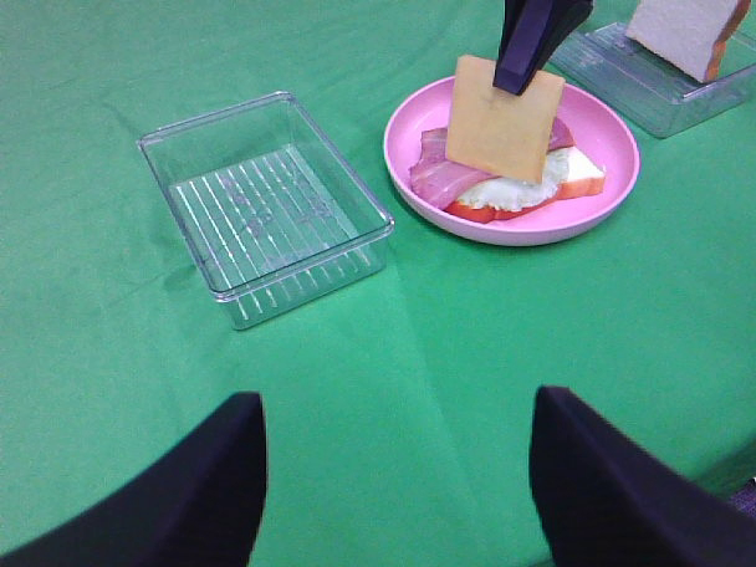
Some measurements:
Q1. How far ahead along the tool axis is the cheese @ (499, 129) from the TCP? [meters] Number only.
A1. 0.362

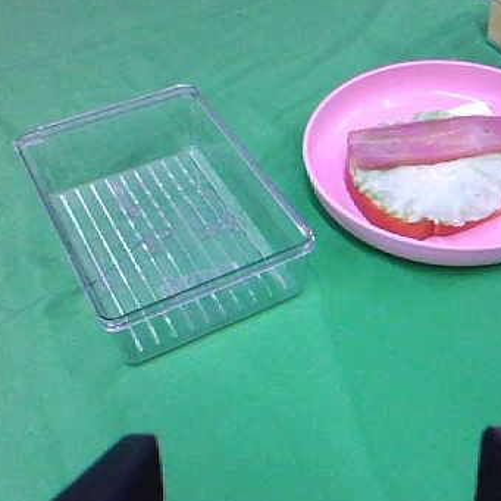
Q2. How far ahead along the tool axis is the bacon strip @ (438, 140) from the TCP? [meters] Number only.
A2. 0.422

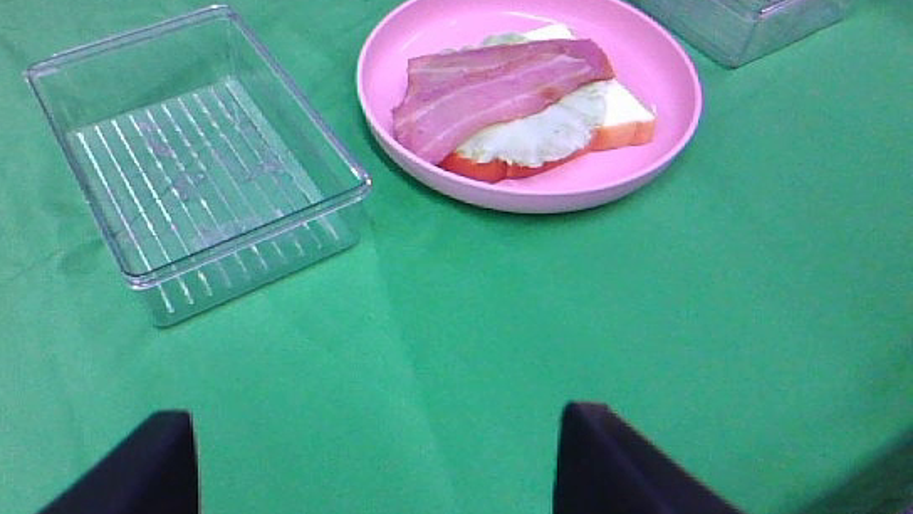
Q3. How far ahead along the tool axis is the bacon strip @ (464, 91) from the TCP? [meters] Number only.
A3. 0.395

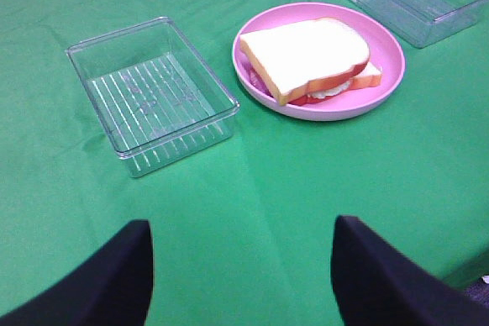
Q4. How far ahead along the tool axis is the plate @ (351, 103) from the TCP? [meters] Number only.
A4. 0.368

